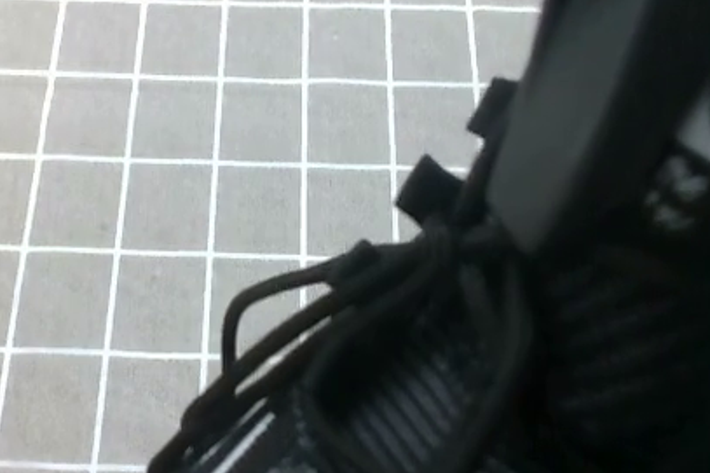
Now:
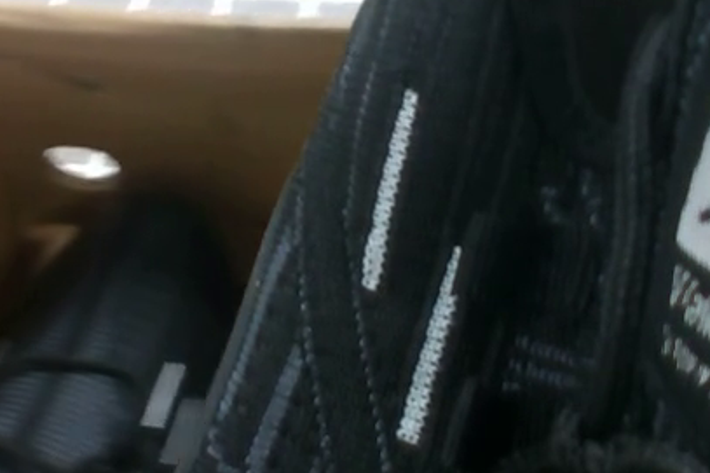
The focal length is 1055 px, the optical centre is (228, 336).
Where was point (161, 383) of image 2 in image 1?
out of view
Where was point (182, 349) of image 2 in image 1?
out of view
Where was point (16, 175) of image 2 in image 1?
out of view
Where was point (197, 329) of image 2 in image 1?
out of view
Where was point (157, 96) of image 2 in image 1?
out of view
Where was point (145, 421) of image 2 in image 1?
out of view
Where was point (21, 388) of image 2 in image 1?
out of view
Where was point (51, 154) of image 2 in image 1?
out of view
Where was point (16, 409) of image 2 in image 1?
out of view
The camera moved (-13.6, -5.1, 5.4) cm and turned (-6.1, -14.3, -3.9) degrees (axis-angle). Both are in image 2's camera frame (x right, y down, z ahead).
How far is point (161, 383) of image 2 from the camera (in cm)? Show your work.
In image 1: out of view, so can't triangulate
Estimated depth ≈ 35.4 cm
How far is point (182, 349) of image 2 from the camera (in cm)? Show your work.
In image 1: out of view, so can't triangulate
Estimated depth ≈ 36.4 cm
